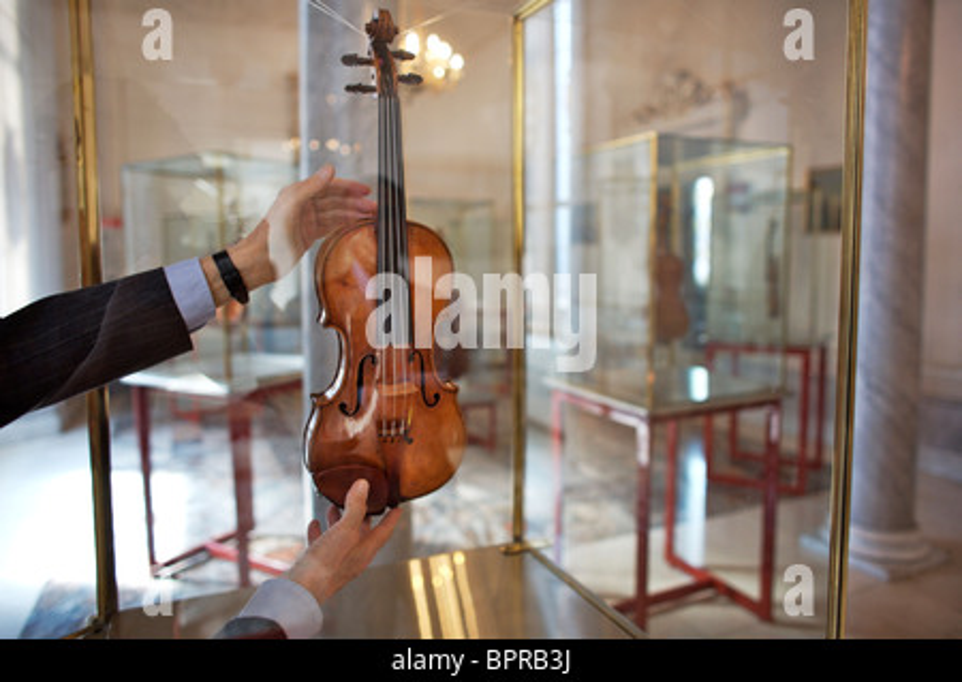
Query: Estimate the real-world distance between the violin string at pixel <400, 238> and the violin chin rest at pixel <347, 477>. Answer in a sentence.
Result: The 3D distance between the violin string at pixel <400, 238> and the violin chin rest at pixel <347, 477> comes to 11 inches.
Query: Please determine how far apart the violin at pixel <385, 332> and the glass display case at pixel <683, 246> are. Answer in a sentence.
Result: The distance from the violin at pixel <385, 332> to the glass display case at pixel <683, 246> is 100 inches.
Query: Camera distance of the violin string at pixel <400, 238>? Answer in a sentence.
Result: The z-distance from the camera to the violin string at pixel <400, 238> is 43 inches.
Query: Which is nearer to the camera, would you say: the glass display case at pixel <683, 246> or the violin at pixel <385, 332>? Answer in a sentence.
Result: Of the glass display case at pixel <683, 246> and the violin at pixel <385, 332>, the shallower in depth is the violin.
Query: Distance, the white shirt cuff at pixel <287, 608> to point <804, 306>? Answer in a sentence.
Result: Taking depth into account, the white shirt cuff at pixel <287, 608> and point <804, 306> are 164 inches apart.
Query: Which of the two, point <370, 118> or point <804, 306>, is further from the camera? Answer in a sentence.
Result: Given point <370, 118> and point <804, 306>, the farther one from the lens is point <804, 306>.
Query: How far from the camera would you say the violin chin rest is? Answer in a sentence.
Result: The violin chin rest lies at roughly 42 inches from the camera.
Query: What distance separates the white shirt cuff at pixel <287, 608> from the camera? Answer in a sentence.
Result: In this image, the depth of the white shirt cuff at pixel <287, 608> is roughly 39 inches.
